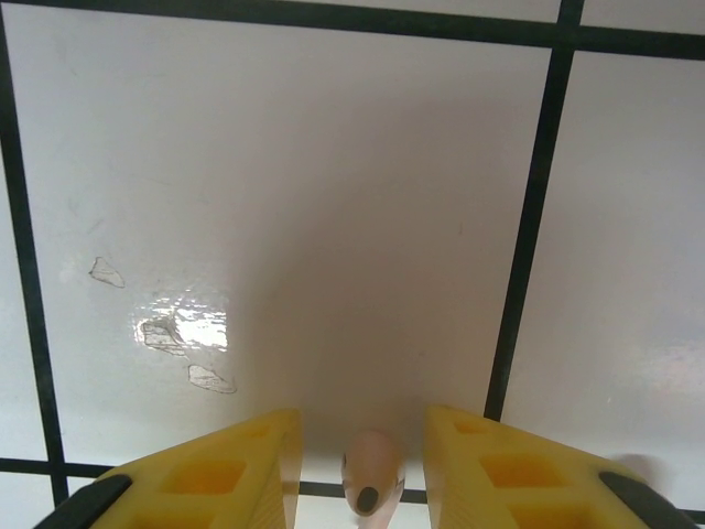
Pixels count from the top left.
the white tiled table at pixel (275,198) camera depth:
0.083 m
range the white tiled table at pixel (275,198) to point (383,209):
0.021 m
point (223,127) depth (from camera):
0.080 m
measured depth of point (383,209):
0.083 m
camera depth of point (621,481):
0.061 m
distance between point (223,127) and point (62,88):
0.030 m
